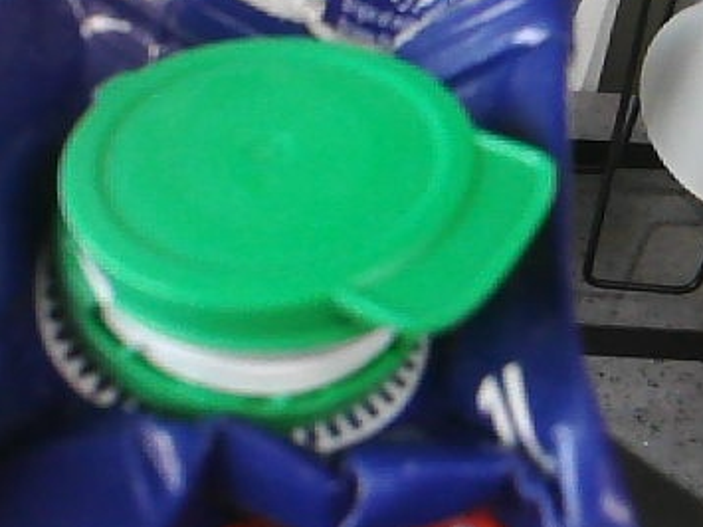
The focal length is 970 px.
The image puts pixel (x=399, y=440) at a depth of 71 mm.
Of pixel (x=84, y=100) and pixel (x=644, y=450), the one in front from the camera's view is pixel (x=84, y=100).
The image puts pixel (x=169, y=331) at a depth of 64 mm.
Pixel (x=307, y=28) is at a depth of 83 mm.
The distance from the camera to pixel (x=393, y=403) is 72 mm.
